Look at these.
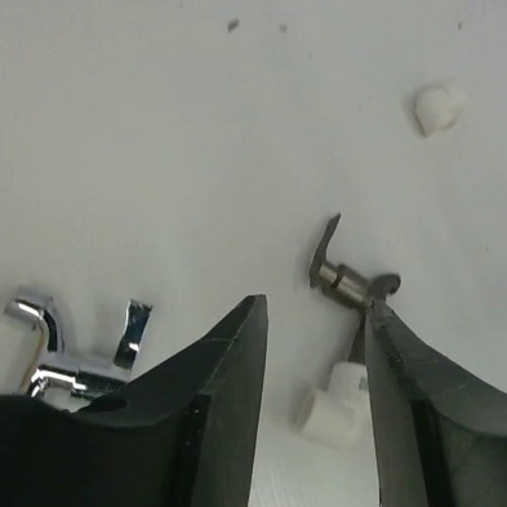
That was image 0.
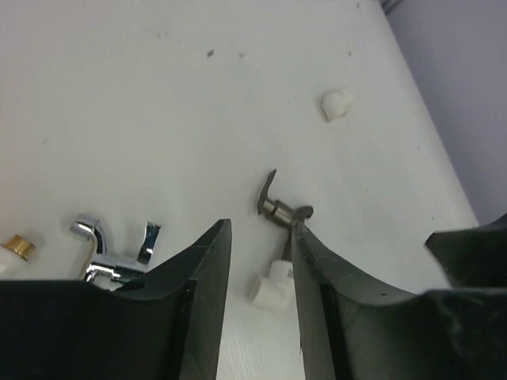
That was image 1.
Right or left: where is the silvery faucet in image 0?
Left
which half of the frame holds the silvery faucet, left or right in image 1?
Left
